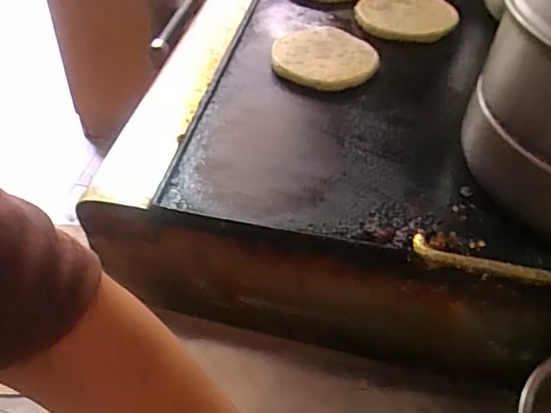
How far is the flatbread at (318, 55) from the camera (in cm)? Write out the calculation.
Edges: (271, 60), (379, 60)
True size ≈ 12.1 cm
Size in the image = 379 - 271 = 108 px
Focal length ≈ 520 px
Depth = focal length × true size / size in the image = 520 × 12.1 / 108 = 58.3 cm
